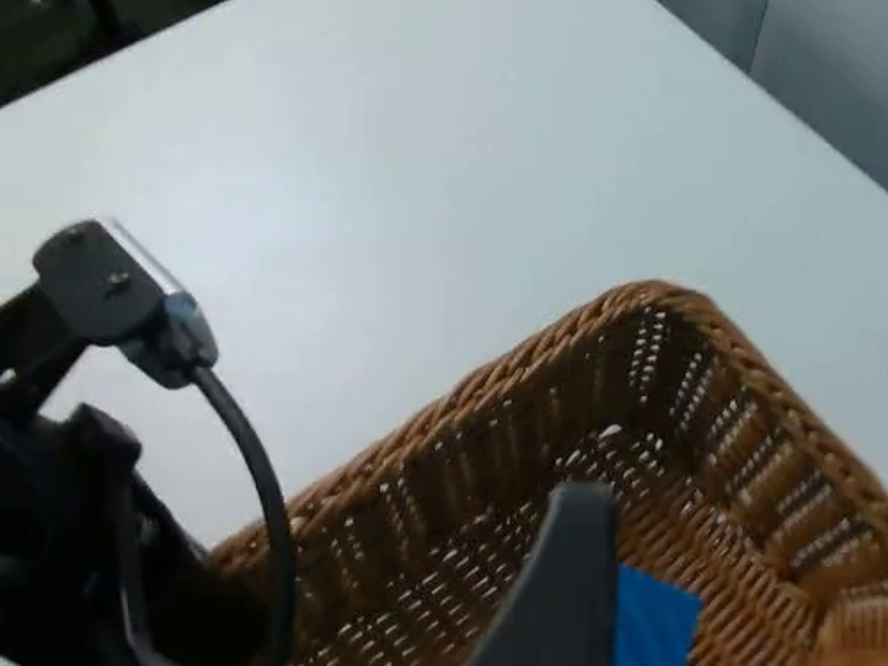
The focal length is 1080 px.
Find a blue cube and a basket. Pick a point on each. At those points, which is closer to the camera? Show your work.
Blue cube: at (649, 613), depth ≈ 37.2 cm
Basket: at (746, 434), depth ≈ 49.9 cm
Comparison: 37.2 < 49.9
Closer: blue cube
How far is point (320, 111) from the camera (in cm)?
69.9
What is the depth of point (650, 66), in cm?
74.2
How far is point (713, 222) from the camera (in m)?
0.67
